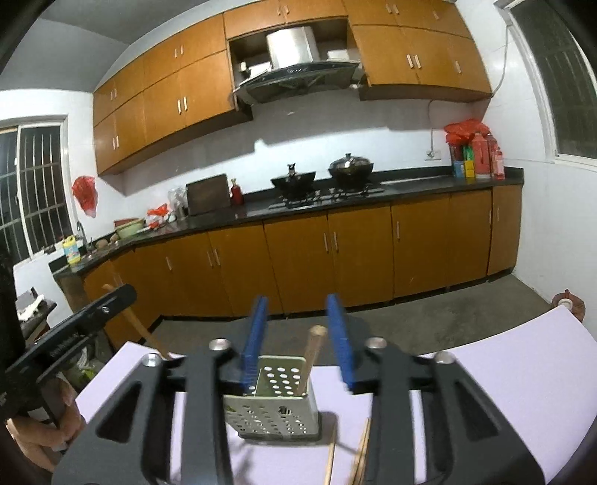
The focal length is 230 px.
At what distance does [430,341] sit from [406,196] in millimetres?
860

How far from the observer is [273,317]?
1625 millimetres

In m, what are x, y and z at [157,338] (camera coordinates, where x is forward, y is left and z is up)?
(1.495, 1.140, -0.783)

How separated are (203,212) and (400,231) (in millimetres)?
1602

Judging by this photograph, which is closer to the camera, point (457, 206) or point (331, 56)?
point (457, 206)

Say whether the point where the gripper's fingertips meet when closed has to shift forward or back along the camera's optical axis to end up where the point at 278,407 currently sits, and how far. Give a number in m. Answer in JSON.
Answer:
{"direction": "forward", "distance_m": 0.081}

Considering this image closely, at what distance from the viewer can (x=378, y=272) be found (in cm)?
140.5

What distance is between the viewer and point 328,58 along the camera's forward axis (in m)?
1.472

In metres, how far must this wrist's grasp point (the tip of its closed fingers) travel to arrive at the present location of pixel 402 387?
0.080

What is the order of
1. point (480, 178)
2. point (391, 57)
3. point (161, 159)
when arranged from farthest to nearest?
point (161, 159) > point (480, 178) > point (391, 57)

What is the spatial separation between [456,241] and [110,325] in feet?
8.172

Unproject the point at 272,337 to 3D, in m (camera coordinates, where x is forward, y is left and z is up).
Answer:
(1.425, 0.169, -0.627)

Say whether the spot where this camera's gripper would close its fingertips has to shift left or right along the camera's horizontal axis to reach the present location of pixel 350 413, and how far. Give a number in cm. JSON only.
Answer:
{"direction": "right", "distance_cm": 8.3}

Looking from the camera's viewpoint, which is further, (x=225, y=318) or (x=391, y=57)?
(x=225, y=318)

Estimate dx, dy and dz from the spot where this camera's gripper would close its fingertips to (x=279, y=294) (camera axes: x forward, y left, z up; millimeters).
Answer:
(1390, 125, -316)

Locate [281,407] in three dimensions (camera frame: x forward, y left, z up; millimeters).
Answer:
(209, 19, -185)

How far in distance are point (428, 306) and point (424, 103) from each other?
65.29 inches

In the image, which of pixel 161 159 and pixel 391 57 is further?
pixel 161 159

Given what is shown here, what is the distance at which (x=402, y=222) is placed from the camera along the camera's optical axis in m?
1.285

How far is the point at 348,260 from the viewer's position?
139.2 centimetres

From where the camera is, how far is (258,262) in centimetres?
145.1

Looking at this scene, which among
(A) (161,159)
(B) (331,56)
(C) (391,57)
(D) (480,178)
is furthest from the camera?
(A) (161,159)

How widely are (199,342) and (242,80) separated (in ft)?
6.659

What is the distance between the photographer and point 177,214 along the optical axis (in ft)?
6.300

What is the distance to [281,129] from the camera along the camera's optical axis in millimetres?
1713

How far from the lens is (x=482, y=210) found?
118.8 cm
